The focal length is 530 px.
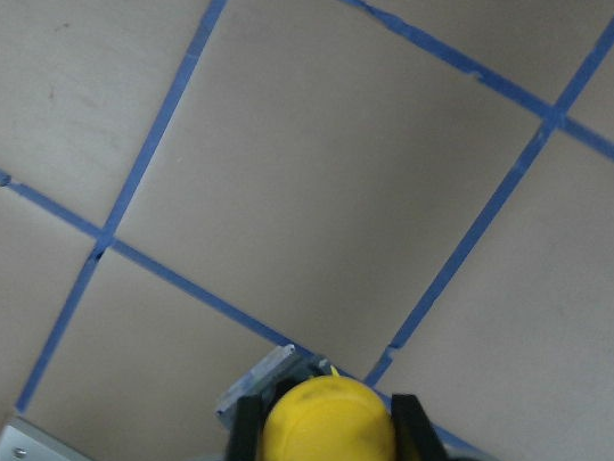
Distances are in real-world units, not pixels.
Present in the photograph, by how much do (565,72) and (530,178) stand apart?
7.2cm

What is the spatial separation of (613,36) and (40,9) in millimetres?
397

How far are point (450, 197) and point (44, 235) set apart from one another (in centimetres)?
31.8

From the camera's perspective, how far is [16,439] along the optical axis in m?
0.454

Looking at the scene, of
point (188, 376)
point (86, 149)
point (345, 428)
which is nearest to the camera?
point (345, 428)

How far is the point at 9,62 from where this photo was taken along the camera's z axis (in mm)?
395

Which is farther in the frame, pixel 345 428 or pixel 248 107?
pixel 248 107

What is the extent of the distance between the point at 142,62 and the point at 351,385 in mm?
318

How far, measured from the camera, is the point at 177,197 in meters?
0.404

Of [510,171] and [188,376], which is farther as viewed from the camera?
[188,376]

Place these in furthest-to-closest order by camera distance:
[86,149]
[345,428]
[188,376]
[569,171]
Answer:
[188,376] > [86,149] > [569,171] > [345,428]

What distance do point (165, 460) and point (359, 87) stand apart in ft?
1.147

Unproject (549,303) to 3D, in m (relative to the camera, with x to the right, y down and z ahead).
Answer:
(0.176, 0.053, 0.391)

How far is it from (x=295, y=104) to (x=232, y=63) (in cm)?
5.3

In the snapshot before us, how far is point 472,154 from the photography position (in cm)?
37.4

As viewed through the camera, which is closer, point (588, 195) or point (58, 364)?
point (588, 195)

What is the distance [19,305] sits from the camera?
0.438 meters

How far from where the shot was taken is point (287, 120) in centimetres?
38.3

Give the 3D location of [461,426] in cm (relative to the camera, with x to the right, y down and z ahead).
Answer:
(12.1, 15.4, 41.9)

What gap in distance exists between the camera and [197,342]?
1.403 feet

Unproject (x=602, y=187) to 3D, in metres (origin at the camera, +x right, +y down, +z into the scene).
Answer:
(0.202, -0.030, 0.370)

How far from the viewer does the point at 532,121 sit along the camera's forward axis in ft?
1.199

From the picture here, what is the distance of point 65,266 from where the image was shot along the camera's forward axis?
0.426m
